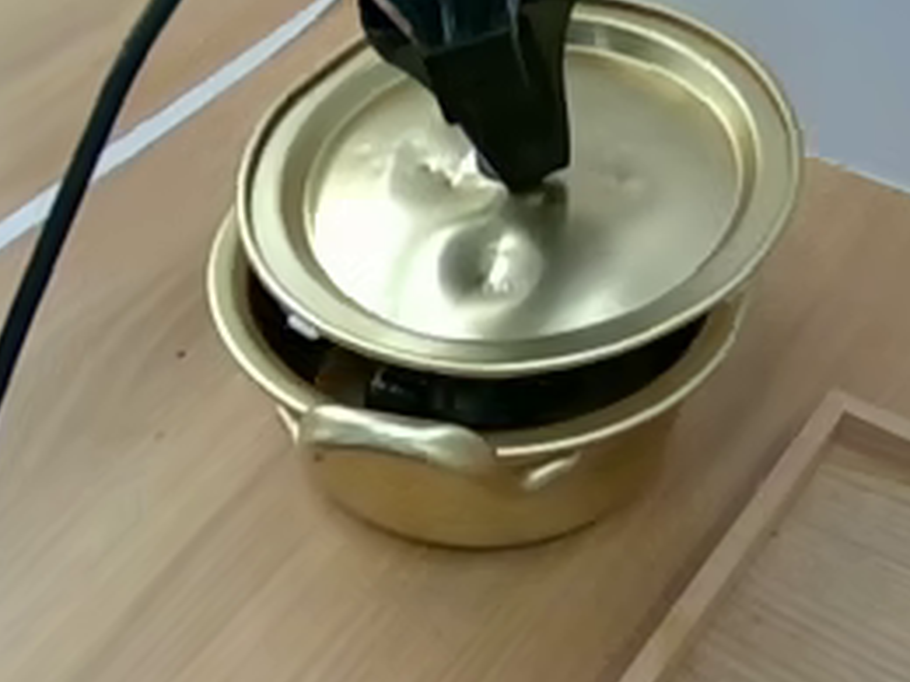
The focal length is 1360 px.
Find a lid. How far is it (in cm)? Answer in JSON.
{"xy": [379, 229], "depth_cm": 39.8}
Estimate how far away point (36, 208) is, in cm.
54.4
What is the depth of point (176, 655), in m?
0.403
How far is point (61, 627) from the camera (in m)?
0.409
